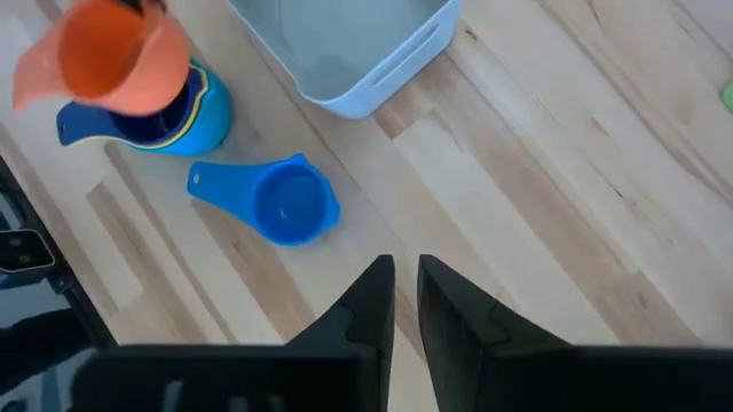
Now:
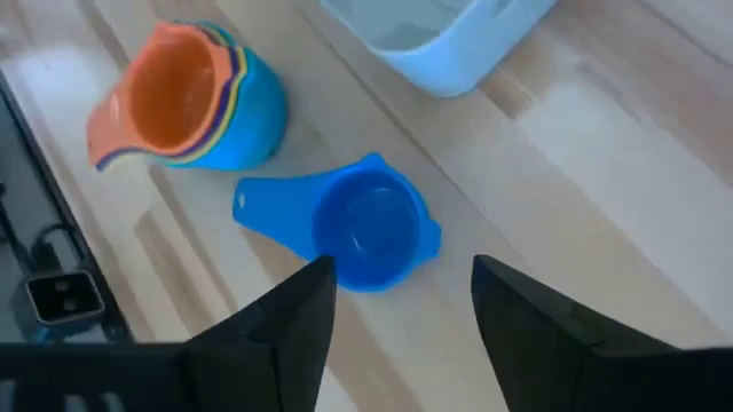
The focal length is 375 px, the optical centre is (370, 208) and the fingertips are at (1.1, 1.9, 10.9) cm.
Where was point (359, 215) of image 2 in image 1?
[285, 194]
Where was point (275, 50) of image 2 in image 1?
[226, 65]
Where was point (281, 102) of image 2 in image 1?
[228, 108]
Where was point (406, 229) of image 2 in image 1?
[317, 205]
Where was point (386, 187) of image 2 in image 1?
[306, 176]
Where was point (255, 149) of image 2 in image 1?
[208, 141]
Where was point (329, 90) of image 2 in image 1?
[267, 102]
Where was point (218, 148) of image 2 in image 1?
[180, 140]
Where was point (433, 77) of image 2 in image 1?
[342, 109]
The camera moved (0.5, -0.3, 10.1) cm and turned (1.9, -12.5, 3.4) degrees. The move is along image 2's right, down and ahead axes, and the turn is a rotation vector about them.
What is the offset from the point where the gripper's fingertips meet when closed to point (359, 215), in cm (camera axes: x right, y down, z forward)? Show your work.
Same point in image 1: (285, 194)
Lens distortion: small
Without the rotation = (285, 194) rotated by (-1.9, 12.5, -3.4) degrees = (368, 209)
Parallax in x = 368 − 359 = 9 px, too small to triangulate
Estimated depth ≈ 18.3 cm
Right of the camera = (x − centre x) × depth / focal length = (359 − 370) × 18.3 / 375 = -0.5 cm
Down from the camera = (y − centre y) × depth / focal length = (215 − 208) × 18.3 / 375 = 0.3 cm
From the fingertips = (right, down, depth) − fingertips = (-0.5, 0.3, 18.3) − (1.1, 1.9, 10.9) = (-1.6, -1.6, 7.4) cm
Would closing now pinch that exact spot? no
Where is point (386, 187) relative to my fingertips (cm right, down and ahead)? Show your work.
Same point in image 1: (306, 176)
Lens distortion: small
Without the rotation = (306, 176) rotated by (-1.9, 12.5, -3.4) degrees = (387, 190)
Parallax in y = 190 − 187 = 3 px, too small to triangulate
Estimated depth ≈ 17.5 cm
Right of the camera = (x − centre x) × depth / focal length = (386 − 370) × 17.5 / 375 = 0.7 cm
Down from the camera = (y − centre y) × depth / focal length = (187 − 208) × 17.5 / 375 = -1.0 cm
From the fingertips = (right, down, depth) − fingertips = (0.7, -1.0, 17.5) − (1.1, 1.9, 10.9) = (-0.4, -2.9, 6.6) cm
Would closing now pinch that exact spot? no
